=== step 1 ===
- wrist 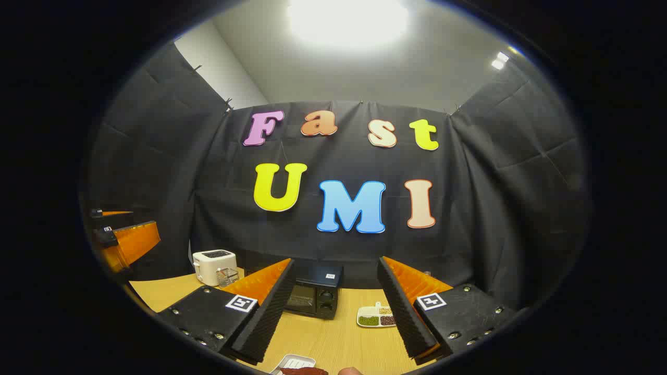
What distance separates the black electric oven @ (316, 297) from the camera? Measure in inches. 16.2
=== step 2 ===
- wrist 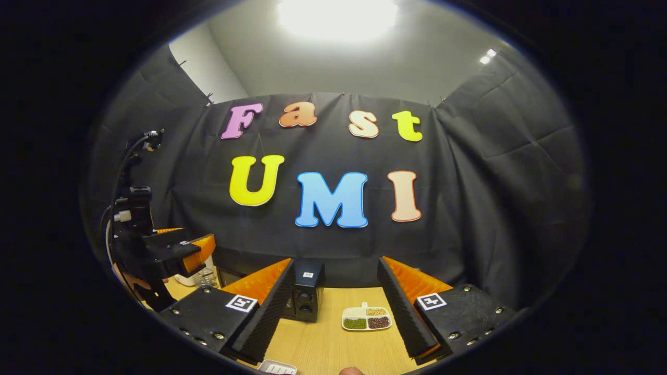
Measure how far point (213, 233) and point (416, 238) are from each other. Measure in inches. 41.6
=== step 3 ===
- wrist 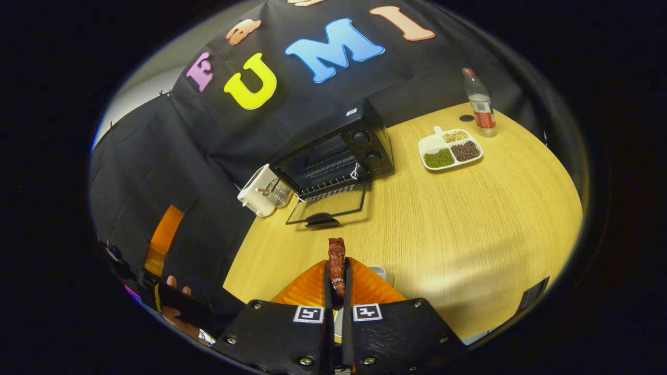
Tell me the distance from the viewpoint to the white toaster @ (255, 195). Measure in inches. 23.2
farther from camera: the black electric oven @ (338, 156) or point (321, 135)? black electric oven @ (338, 156)
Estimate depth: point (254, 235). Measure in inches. 23.5
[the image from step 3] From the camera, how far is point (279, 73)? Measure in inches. 21.0
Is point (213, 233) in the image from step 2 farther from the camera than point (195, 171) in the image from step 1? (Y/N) N.
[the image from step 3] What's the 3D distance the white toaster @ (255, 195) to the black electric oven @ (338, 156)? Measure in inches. 13.9
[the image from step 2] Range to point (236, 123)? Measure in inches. 35.0
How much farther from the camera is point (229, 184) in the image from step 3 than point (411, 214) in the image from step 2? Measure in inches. 9.7
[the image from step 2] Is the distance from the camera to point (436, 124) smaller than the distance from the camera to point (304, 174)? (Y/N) N.
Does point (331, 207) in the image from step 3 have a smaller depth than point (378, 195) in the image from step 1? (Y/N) Y.
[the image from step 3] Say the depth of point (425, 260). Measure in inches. 8.4
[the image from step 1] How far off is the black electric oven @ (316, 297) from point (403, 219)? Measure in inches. 24.0
